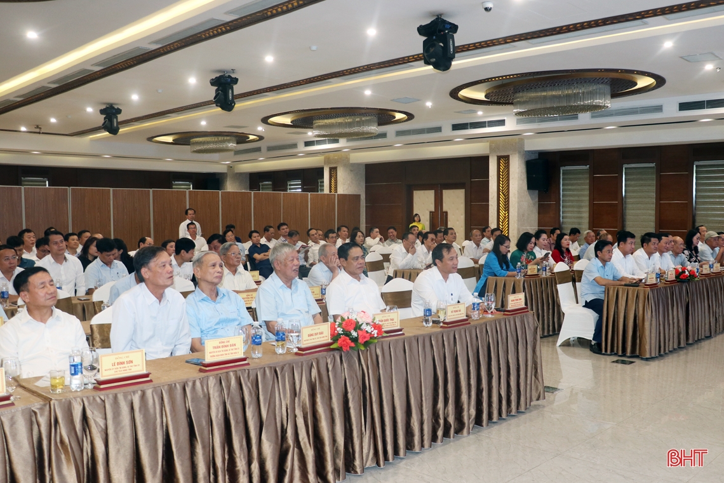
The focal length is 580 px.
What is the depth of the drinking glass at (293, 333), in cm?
303.7
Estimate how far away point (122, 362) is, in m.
2.434
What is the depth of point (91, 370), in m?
2.463
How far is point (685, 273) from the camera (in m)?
6.391
